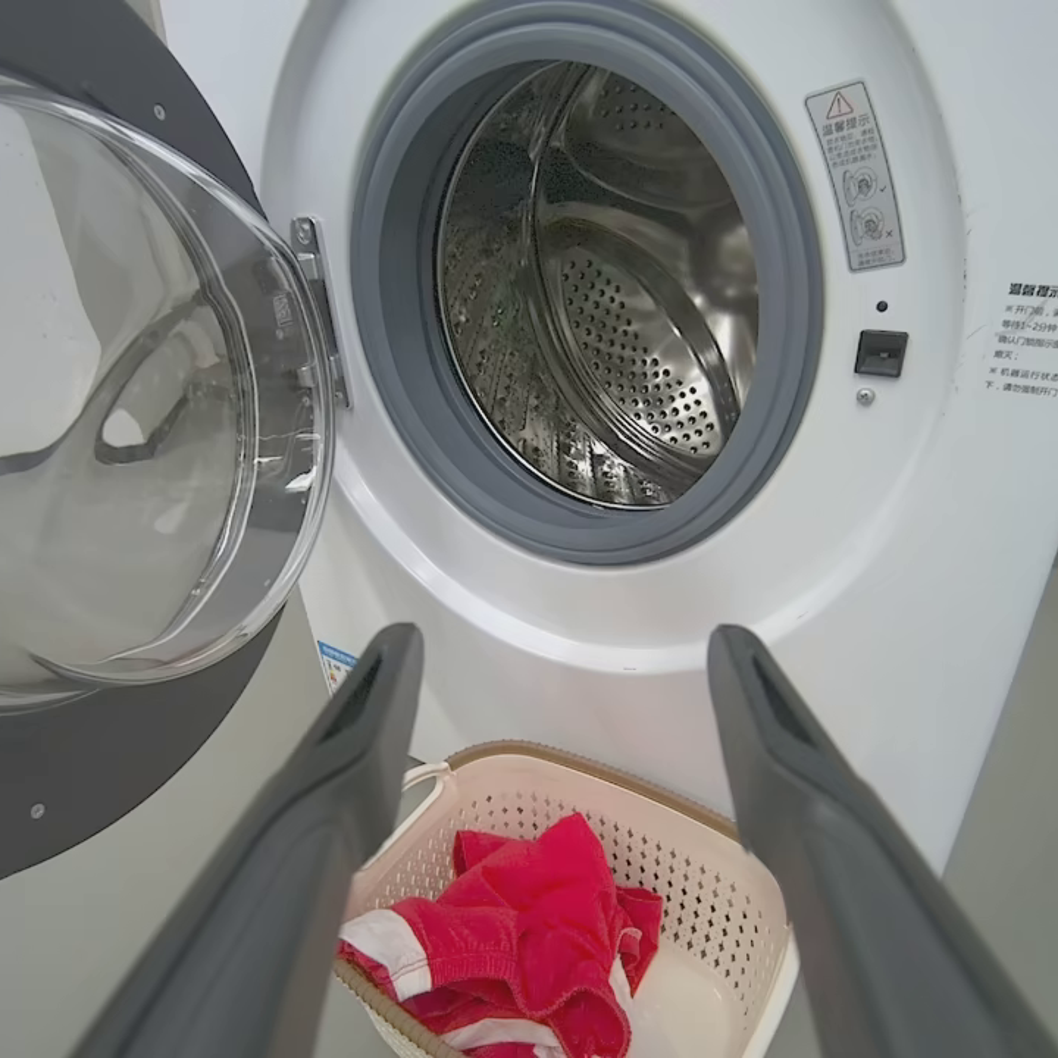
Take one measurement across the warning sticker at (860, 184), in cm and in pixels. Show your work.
Physical size ~ 7.8 cm
Endpoints: (835, 88), (882, 266)
Size in the image = sqrt((882 - 835)**2 + (266 - 88)**2) = 184 px
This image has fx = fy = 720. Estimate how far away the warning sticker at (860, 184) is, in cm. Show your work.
Depth = focal length * physical size / size in the image = 720 * 7.8 / 184 = 30.5 cm
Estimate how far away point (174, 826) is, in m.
0.681
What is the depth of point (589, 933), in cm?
46.3
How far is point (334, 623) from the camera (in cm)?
69.7
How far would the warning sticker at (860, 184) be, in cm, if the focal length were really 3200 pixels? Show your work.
Depth = focal length * physical size / size in the image = 3200 * 7.8 / 184 = 135.7 cm
